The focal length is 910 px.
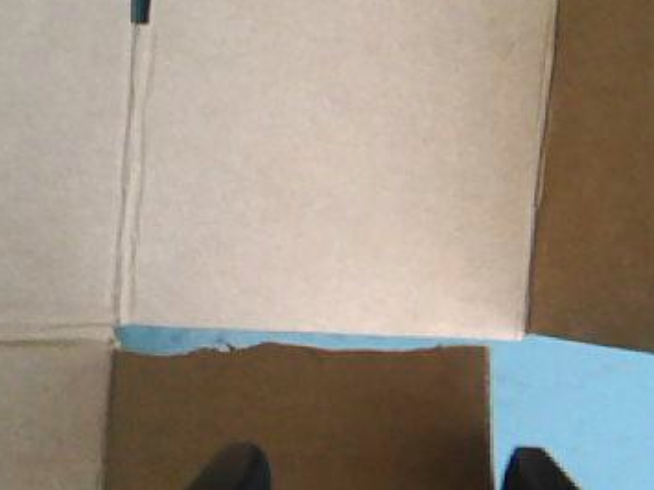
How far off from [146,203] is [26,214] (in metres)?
0.02

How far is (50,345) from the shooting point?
0.577 ft

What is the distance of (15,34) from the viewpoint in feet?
0.57

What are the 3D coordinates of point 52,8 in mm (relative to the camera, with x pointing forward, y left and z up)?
(175, 51, 44)

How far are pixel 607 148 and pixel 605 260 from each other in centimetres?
2.8

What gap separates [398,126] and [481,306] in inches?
1.98

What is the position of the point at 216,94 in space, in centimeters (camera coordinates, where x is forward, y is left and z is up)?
(19.1, 2.3, 3.1)

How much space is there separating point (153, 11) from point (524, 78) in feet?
0.31

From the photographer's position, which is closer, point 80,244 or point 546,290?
point 80,244

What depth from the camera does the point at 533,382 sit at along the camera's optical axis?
23.6 centimetres

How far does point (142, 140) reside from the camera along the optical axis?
0.18m

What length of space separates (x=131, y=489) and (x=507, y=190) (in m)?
0.12

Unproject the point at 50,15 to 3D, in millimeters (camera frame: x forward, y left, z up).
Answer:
(175, 51, 43)

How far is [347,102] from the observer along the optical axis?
205 mm

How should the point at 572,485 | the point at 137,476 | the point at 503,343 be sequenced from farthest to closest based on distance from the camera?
the point at 503,343 → the point at 137,476 → the point at 572,485

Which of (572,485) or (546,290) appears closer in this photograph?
(572,485)

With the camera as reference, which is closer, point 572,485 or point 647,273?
point 572,485

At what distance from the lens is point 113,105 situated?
7.11 inches

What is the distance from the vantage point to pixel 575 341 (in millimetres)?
244

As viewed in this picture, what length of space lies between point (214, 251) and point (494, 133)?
0.260ft

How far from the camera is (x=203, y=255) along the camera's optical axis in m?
0.19

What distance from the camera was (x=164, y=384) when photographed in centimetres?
17.2

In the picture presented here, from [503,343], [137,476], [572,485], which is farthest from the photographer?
[503,343]
